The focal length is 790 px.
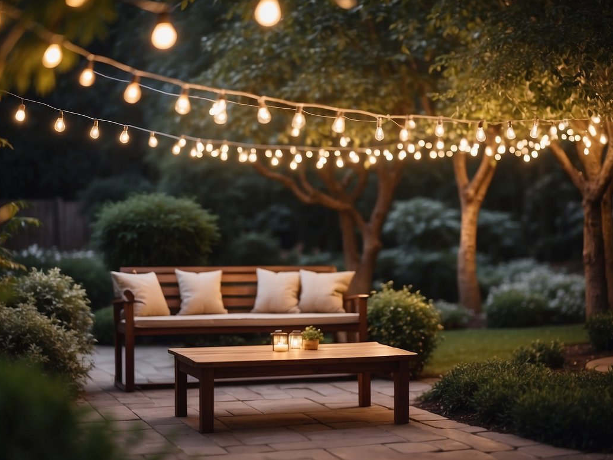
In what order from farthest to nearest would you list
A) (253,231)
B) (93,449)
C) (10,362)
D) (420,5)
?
1. (253,231)
2. (420,5)
3. (10,362)
4. (93,449)

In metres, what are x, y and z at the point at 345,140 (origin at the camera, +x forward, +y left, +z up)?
(7.40, -0.37, 0.84)

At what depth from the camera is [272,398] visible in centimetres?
629

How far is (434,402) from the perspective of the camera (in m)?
5.85

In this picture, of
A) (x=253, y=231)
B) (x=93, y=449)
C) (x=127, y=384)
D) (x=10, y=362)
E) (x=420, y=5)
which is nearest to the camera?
(x=93, y=449)

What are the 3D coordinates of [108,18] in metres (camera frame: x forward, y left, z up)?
(3.10, 0.78, 0.83)

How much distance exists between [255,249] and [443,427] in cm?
837

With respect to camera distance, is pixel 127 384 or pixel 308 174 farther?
pixel 308 174

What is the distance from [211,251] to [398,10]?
3871 mm

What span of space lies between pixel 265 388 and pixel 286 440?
6.97 ft

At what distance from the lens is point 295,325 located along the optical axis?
22.7 ft

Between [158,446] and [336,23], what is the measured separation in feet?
22.3

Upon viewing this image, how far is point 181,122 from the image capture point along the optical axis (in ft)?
39.3

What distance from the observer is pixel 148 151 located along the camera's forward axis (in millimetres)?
15440

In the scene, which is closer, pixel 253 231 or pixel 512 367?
pixel 512 367

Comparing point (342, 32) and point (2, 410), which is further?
point (342, 32)

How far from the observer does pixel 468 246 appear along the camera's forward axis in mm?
11407

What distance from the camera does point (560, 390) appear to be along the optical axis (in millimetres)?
4850

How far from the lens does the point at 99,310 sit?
33.5 ft

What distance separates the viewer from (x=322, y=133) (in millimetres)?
10817

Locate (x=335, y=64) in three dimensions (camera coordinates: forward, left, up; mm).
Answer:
(10215, -376, 2151)

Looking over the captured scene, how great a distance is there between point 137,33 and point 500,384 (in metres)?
10.7

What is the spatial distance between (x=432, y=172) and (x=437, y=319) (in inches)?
401
